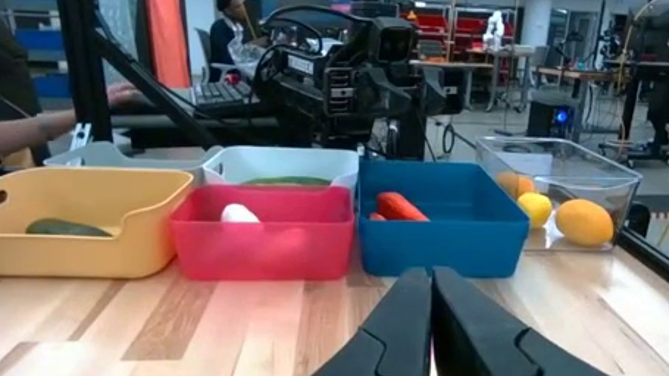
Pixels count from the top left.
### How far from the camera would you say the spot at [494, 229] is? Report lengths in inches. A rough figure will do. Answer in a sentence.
The depth of the spot at [494, 229] is 19 in.

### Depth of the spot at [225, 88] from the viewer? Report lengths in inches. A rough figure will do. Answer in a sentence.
In this image, the depth of the spot at [225, 88] is roughly 42 in.

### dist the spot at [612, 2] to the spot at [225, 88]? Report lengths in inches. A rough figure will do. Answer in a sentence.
The segment joining the spot at [612, 2] and the spot at [225, 88] has a length of 160 in.

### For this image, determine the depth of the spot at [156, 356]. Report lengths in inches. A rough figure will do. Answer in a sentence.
From the lens, the spot at [156, 356] is about 14 in away.

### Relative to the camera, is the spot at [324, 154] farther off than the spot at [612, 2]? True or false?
False.

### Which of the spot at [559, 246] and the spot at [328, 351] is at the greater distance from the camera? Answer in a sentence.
Comparing the spot at [328, 351] and the spot at [559, 246], the more distant object is the spot at [559, 246].

